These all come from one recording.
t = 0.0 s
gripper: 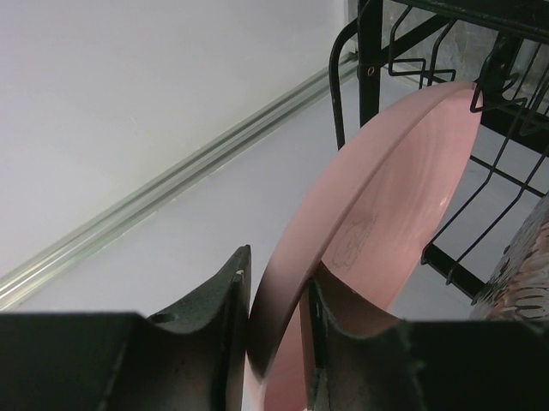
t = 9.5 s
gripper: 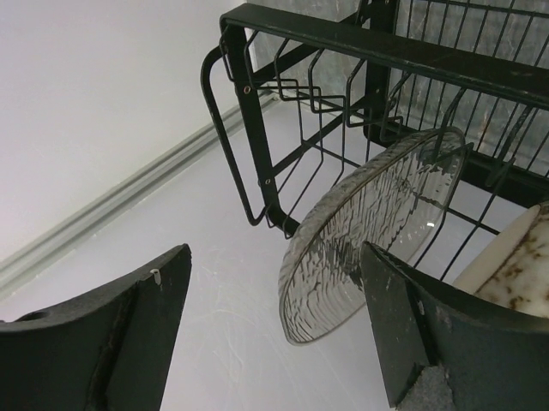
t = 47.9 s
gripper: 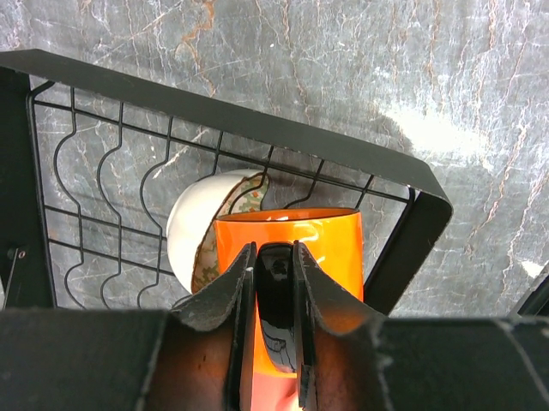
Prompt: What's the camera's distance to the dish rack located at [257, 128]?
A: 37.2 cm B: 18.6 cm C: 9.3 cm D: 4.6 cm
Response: B

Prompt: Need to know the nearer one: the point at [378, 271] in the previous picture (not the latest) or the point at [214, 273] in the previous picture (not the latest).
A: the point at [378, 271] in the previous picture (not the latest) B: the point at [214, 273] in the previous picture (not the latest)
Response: A

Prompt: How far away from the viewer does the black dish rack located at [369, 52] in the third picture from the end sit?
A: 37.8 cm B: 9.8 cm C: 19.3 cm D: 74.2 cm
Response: C

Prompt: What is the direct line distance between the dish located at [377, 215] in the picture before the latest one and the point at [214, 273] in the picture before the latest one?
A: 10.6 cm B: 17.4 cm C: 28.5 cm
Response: C

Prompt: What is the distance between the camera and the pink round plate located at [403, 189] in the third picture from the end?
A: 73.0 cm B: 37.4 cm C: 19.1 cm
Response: C

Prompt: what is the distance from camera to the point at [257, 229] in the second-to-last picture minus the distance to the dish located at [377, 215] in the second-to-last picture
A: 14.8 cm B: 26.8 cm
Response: B

